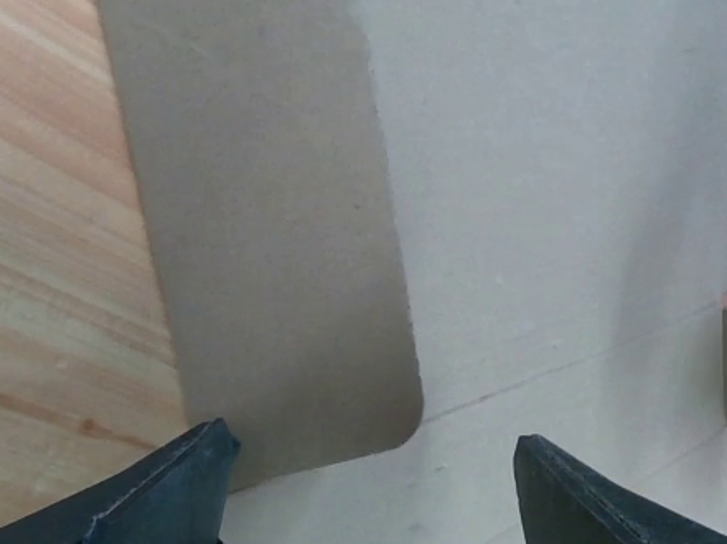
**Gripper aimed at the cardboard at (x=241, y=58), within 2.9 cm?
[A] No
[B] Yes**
[A] No

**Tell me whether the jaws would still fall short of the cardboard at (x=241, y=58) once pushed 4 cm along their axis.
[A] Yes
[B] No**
[A] Yes

